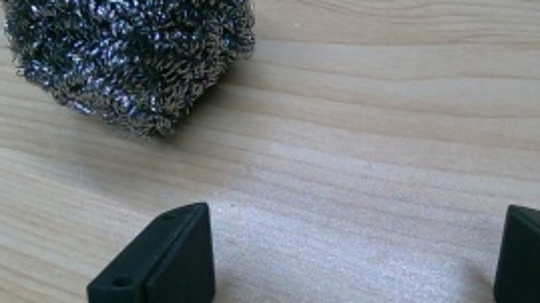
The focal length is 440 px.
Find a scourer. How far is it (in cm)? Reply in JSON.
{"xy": [127, 43], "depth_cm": 9.7}
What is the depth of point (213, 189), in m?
0.117
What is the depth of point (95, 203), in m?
0.115
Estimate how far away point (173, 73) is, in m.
0.106
